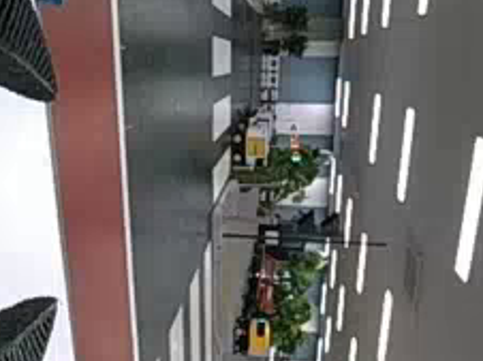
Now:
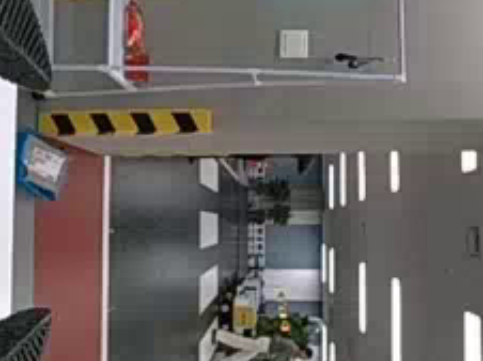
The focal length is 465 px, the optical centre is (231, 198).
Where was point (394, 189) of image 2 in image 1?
[422, 12]
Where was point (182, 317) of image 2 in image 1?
[197, 144]
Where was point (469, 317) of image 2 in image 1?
[479, 143]
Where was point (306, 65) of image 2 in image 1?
out of view
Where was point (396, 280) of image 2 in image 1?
[411, 110]
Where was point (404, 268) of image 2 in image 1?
[422, 95]
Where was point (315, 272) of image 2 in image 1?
[328, 106]
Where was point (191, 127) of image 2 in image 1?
out of view
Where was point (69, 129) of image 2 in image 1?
out of view
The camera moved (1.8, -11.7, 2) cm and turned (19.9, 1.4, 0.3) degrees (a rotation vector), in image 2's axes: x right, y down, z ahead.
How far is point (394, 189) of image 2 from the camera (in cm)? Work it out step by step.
Same point in image 1: (422, 12)
Lens distortion: small
Without the rotation = (422, 12) rotated by (-19.9, -1.4, -0.3) degrees = (395, 183)
Shift in y = 183 − 189 = -6 px, too small to triangulate
Estimated depth ≈ 633.8 cm
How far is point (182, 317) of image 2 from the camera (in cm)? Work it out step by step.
Same point in image 1: (197, 144)
Lens distortion: small
Without the rotation = (197, 144) rotated by (-19.9, -1.4, -0.3) degrees = (185, 308)
Shift in y = 308 − 317 = -9 px, too small to triangulate
Estimated depth ≈ 549.9 cm
